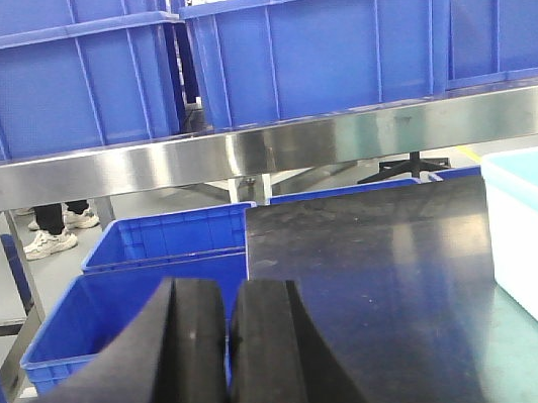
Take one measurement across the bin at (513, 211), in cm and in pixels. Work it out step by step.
Physical size: about 10.8 cm
Endpoints: (513, 150), (513, 297)
Size in the image = 297 - 150 = 147 px
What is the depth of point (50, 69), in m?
0.630
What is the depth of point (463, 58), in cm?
72.6
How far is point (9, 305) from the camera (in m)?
2.065
